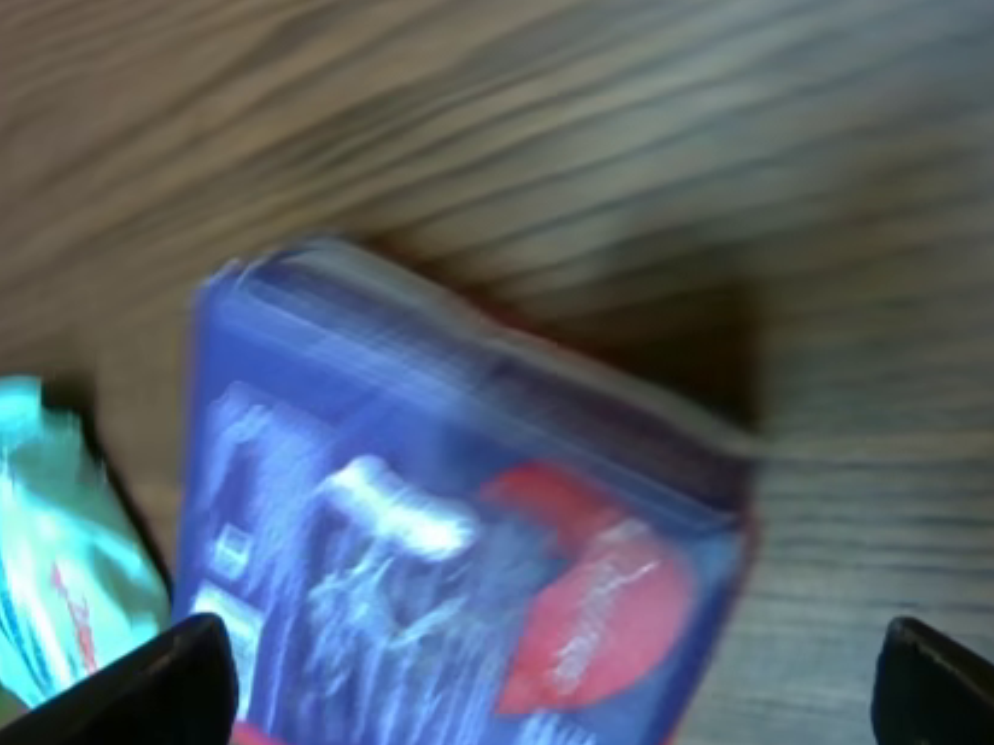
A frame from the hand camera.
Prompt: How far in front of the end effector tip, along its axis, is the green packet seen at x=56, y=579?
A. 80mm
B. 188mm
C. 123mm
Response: C

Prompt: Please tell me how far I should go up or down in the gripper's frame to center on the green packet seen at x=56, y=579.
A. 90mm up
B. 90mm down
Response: B

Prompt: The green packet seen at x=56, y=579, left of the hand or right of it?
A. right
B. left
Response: B

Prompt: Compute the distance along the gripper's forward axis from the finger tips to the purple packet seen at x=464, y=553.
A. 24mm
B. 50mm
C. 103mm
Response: B

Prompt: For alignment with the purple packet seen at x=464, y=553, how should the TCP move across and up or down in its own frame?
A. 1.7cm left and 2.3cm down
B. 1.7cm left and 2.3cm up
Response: A

